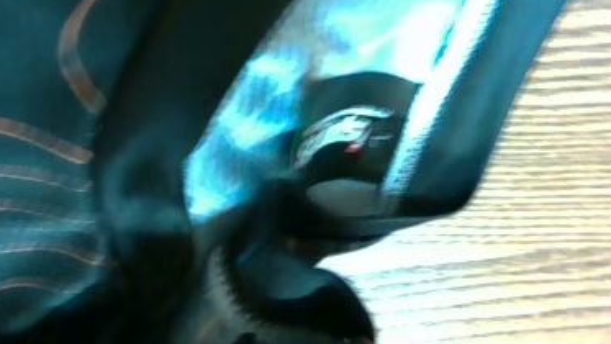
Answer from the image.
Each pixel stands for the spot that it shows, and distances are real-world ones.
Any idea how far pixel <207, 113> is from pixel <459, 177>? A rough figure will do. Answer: About 67 millimetres
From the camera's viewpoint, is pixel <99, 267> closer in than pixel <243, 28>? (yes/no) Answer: No
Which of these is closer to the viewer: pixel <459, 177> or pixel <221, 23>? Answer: Pixel <221, 23>
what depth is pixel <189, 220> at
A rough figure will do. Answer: About 116 millimetres
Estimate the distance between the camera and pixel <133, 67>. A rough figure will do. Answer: About 110 millimetres
